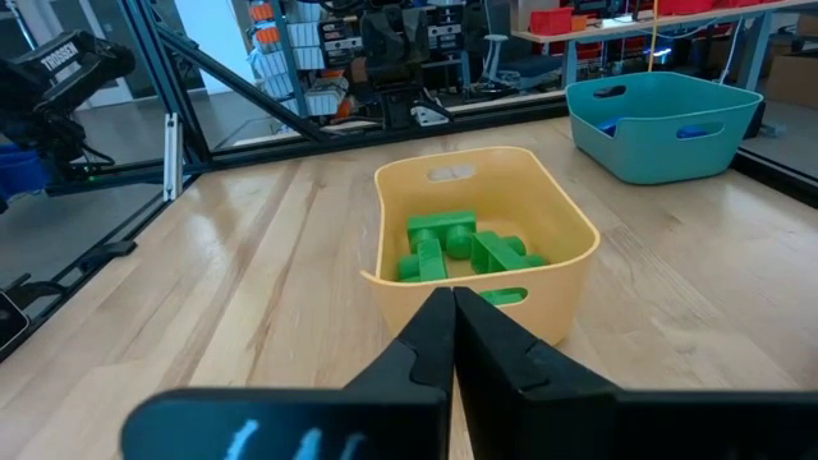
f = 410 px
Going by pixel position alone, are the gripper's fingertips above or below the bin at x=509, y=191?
below
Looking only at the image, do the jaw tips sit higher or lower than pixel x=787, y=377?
higher
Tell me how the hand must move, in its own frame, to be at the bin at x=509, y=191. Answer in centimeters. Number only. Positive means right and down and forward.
[+8.0, +4.2, +27.5]
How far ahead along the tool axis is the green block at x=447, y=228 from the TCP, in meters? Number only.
0.243
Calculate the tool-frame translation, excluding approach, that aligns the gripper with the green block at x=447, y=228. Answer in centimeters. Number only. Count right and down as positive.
[+2.1, +6.7]
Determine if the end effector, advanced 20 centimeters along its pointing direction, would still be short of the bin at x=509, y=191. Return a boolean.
true
